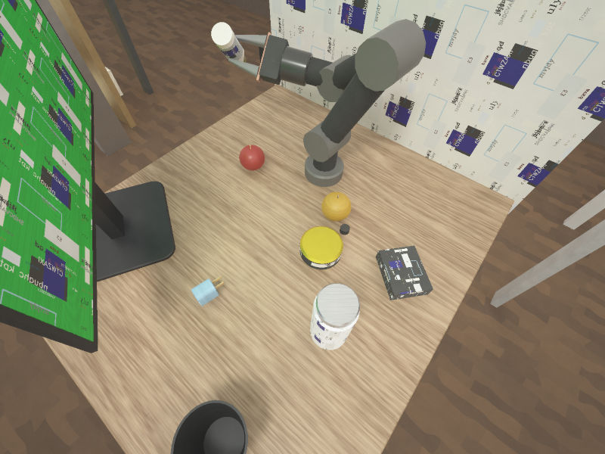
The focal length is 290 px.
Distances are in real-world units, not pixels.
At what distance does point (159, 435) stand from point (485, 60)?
0.83m

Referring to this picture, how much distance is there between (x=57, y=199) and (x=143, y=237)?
225 mm

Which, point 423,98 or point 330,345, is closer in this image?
point 330,345

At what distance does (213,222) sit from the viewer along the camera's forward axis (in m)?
0.64

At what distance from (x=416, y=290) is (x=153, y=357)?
465 mm

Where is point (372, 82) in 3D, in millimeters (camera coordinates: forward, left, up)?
(435, -104, 213)

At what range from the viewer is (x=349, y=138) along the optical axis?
0.63 m

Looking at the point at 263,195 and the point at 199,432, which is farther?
the point at 263,195

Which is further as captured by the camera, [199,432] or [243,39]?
[243,39]

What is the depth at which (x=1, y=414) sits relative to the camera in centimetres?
118.8

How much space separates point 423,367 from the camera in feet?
1.58

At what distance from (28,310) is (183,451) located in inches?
9.73

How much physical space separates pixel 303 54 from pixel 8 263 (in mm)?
596

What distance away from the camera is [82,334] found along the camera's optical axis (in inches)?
13.53

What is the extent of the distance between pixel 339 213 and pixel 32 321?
18.87 inches

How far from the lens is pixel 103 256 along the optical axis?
22.66 inches

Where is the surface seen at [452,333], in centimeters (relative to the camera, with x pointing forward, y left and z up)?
(139.4, -71.4, -50.5)

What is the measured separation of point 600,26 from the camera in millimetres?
431

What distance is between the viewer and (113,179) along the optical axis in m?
1.90

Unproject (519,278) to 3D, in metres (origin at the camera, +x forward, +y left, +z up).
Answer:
(1.330, -0.982, -0.235)

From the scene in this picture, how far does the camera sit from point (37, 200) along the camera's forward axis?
34.1cm
